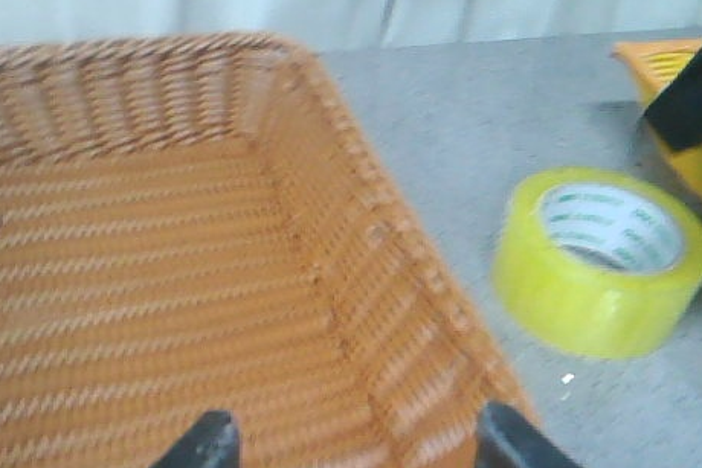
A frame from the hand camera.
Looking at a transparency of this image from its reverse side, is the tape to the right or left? left
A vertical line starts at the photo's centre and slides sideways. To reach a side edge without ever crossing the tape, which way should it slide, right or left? left
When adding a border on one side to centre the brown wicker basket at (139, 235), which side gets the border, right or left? left
